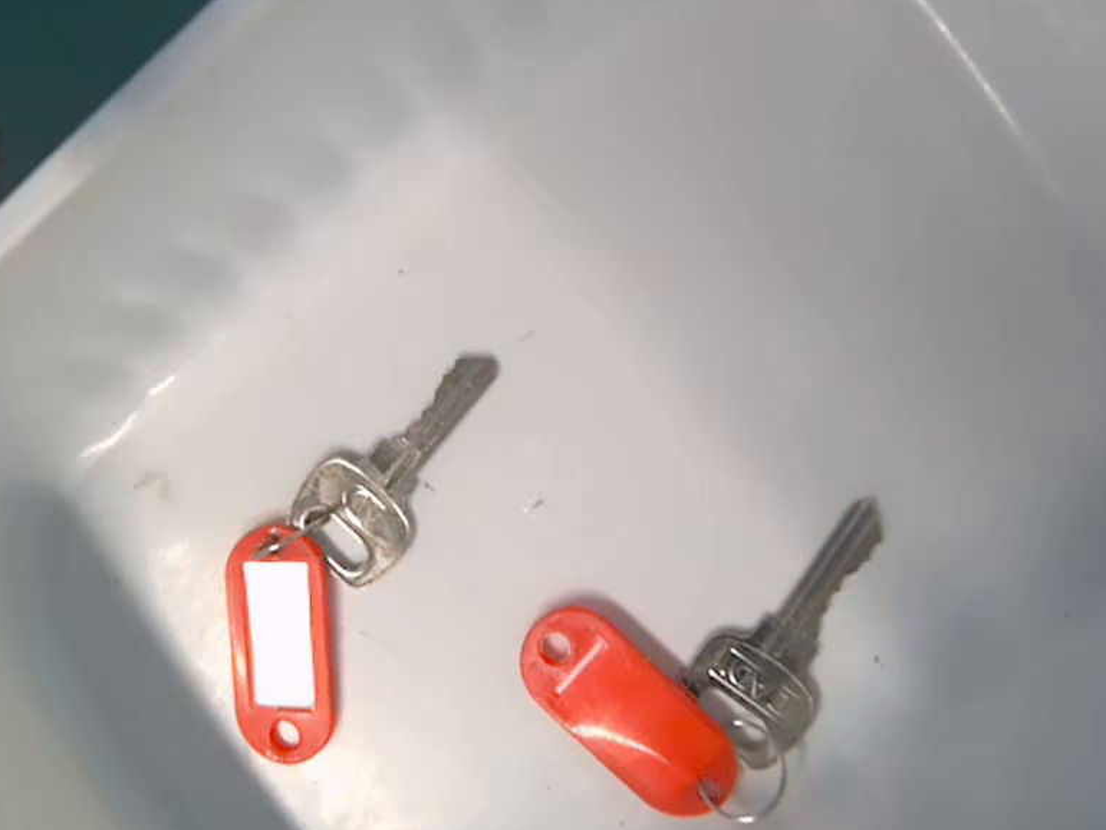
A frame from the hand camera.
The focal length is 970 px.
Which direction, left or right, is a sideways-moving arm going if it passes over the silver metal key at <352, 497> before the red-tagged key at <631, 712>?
Right
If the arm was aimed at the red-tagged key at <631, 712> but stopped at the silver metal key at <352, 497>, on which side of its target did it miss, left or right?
Left
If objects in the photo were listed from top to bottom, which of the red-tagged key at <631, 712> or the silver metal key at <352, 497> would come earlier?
The silver metal key
